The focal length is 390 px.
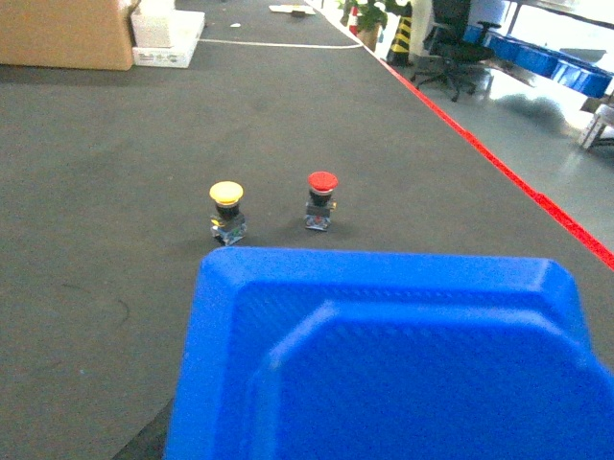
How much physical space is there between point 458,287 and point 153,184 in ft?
2.057

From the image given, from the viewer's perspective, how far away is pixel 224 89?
97.8 centimetres

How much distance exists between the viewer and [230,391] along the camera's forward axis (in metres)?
0.061

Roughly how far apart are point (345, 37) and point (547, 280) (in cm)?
167.7

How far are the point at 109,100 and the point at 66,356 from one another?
2.242 ft

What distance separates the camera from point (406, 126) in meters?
0.907

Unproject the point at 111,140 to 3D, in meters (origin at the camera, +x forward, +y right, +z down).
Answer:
(0.721, -0.382, -0.184)

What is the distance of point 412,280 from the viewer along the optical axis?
70mm

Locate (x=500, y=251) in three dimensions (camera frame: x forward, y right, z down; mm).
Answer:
(568, 270, 19)

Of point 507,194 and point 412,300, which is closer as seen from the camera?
point 412,300

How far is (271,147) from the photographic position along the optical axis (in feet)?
2.493

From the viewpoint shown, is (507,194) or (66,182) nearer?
(66,182)

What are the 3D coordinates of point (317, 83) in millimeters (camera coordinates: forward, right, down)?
(1077, 2, -432)

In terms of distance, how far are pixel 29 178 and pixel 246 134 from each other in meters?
0.379

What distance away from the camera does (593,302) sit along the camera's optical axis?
1.648 ft

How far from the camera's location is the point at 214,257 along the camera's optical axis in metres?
0.078

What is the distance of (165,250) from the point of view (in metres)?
0.499

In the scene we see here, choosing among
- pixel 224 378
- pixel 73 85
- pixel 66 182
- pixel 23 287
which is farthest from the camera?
pixel 73 85

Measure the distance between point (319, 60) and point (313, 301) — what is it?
1316 millimetres

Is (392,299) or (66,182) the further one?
(66,182)

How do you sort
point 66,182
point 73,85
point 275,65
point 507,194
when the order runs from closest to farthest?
point 66,182 → point 507,194 → point 73,85 → point 275,65

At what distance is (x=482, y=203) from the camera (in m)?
0.670

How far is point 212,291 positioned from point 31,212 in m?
0.601
